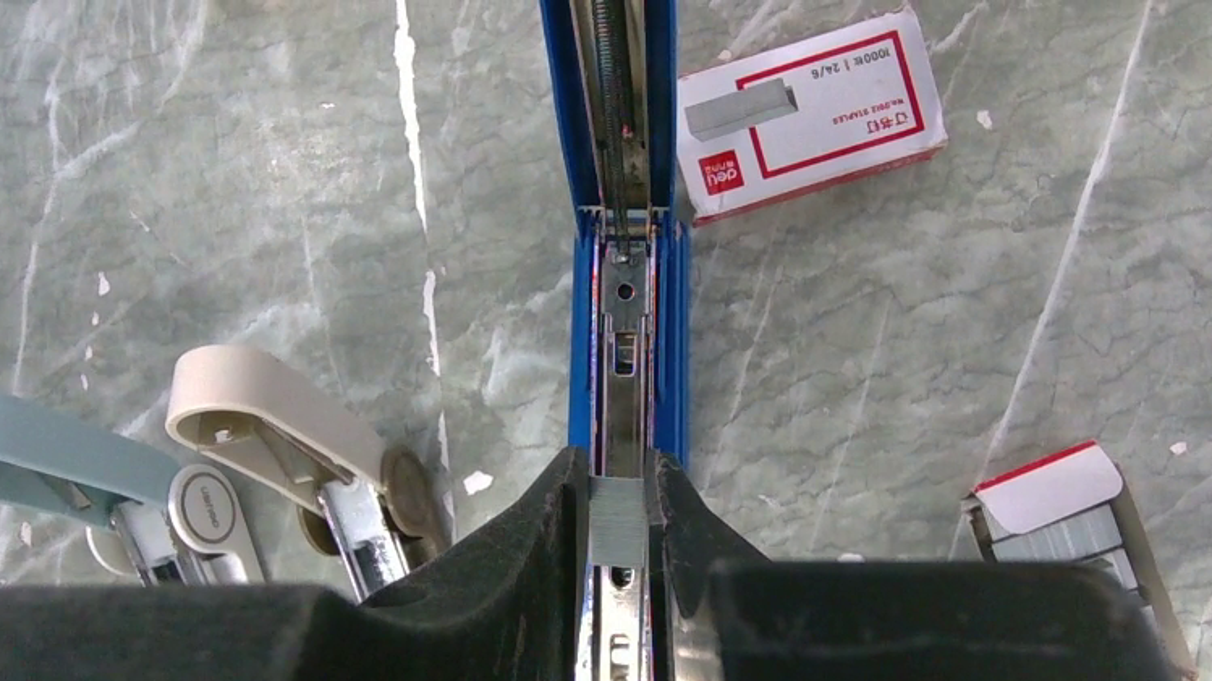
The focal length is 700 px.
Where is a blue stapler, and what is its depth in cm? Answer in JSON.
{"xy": [612, 36], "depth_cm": 12.0}
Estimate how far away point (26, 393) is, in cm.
21.4
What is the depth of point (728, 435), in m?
0.20
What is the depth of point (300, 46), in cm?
20.3
